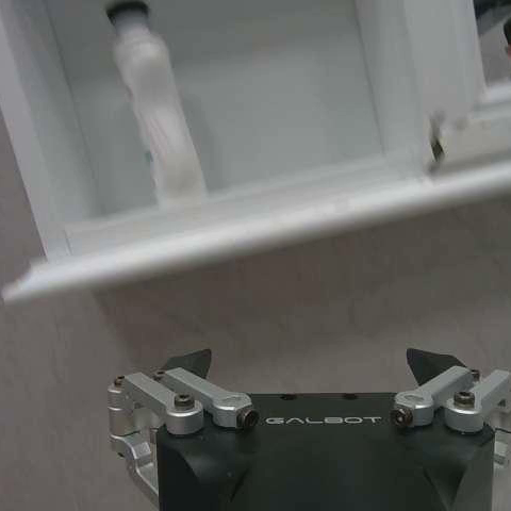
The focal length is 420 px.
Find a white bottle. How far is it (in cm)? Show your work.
Pixel: (141, 52)
Opposite edges: (133, 108), (178, 94)
Size in the image = sqrt((178 - 133)^2 + (108 - 94)^2) = 47 px
True size: about 3.5 cm
Distance from the camera = focal length * true size / size in the image = 420 * 3.5 / 47 = 31.3 cm
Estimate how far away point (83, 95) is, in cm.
37.1
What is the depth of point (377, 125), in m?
0.39
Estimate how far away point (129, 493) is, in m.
0.42
